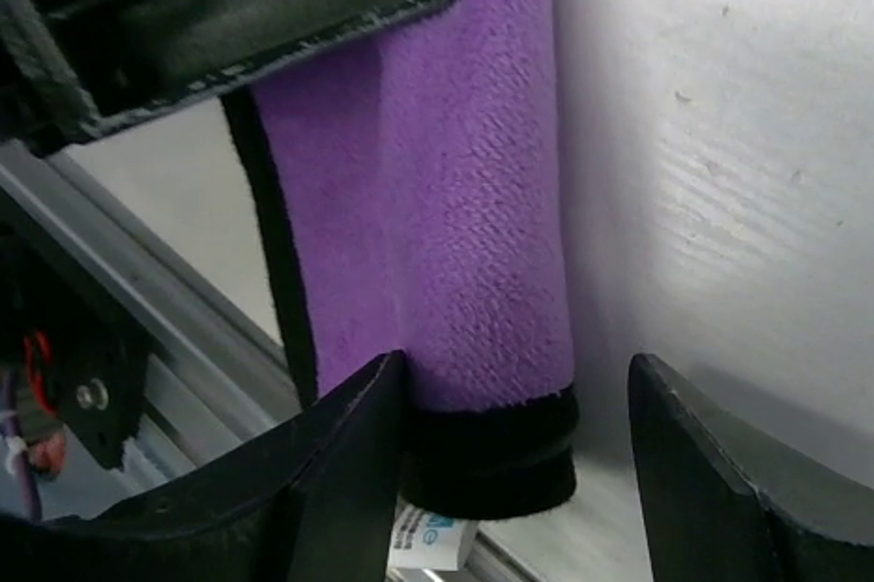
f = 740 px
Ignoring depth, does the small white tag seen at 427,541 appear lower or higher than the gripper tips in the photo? lower
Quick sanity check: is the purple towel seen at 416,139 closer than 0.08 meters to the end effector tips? yes
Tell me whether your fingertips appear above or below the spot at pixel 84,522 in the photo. above
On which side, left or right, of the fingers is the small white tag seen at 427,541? left
